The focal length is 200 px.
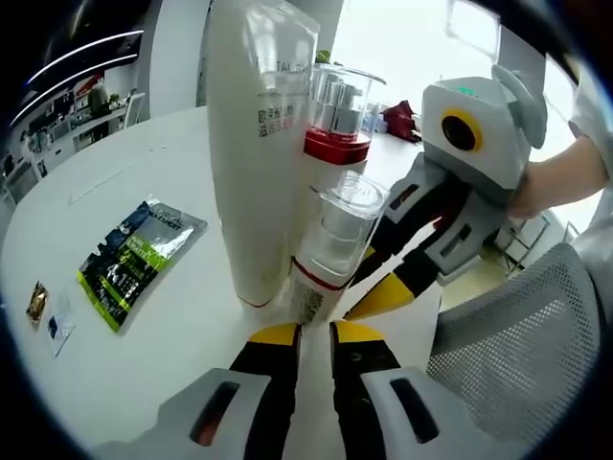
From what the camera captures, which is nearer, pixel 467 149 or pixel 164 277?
pixel 467 149

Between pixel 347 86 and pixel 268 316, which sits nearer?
pixel 347 86

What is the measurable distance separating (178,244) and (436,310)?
284mm

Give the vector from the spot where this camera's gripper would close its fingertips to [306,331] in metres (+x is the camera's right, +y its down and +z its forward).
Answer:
(0.000, 0.030, 0.023)

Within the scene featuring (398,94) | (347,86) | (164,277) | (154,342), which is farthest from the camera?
(398,94)

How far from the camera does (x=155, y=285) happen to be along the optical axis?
143 mm

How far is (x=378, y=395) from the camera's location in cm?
4.0

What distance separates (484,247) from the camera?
0.298ft

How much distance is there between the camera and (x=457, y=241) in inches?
3.97

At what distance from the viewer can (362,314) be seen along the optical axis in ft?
0.393

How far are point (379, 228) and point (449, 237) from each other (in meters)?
0.051

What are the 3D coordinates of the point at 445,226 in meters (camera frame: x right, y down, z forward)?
(0.088, -0.002, 0.110)

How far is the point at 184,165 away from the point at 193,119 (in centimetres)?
48.5

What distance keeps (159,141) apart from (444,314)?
70.2cm

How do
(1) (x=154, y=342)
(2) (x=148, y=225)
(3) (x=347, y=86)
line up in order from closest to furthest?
(3) (x=347, y=86) → (1) (x=154, y=342) → (2) (x=148, y=225)

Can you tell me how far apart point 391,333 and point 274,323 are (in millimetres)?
102

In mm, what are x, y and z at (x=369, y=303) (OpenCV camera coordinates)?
(38, 47, 119)

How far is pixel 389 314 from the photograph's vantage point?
0.168 metres

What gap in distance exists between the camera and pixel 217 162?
61 millimetres

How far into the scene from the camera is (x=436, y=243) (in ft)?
0.355

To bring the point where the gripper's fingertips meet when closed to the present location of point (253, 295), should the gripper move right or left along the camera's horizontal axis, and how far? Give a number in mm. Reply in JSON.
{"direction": "left", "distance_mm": 32}

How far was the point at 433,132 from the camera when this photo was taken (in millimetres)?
101

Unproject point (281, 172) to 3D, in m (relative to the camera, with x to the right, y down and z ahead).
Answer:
(-0.011, -0.022, 0.076)

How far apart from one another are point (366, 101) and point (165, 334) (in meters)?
0.210

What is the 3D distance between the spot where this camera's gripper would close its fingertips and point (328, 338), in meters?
0.045

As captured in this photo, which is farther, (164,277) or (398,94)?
(398,94)

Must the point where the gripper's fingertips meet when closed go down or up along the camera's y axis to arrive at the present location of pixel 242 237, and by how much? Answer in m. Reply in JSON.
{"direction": "up", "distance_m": 0.047}
